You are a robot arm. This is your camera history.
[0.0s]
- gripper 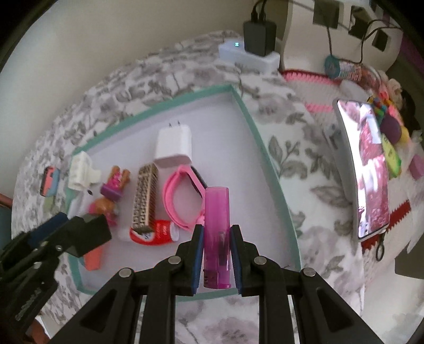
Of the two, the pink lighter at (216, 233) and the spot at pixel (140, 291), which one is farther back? Of the pink lighter at (216, 233) and the spot at pixel (140, 291), the camera is farther from the pink lighter at (216, 233).
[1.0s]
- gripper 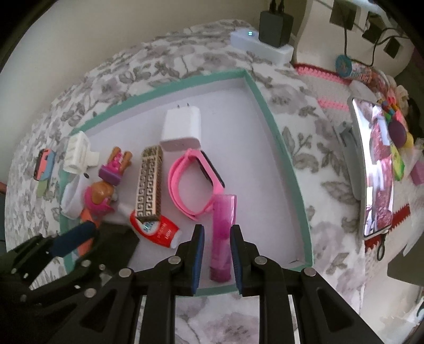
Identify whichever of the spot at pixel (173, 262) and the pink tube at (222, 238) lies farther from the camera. Ranking the spot at pixel (173, 262) and the pink tube at (222, 238) by depth, the farther comes out as the pink tube at (222, 238).
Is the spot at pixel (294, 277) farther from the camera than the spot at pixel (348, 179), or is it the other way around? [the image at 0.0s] Of the spot at pixel (294, 277) and the spot at pixel (348, 179), the more remote from the camera is the spot at pixel (348, 179).
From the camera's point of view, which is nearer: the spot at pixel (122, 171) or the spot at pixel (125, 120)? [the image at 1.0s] The nearer to the camera, of the spot at pixel (122, 171) and the spot at pixel (125, 120), is the spot at pixel (122, 171).
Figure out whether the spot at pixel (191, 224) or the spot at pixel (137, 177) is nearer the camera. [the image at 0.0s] Between the spot at pixel (137, 177) and the spot at pixel (191, 224), the one closer to the camera is the spot at pixel (191, 224).
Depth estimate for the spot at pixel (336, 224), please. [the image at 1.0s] The distance between the lens and the spot at pixel (336, 224) is 143mm.
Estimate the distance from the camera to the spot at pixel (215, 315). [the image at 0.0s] The distance between the camera and the spot at pixel (215, 315) comes out to 138mm.
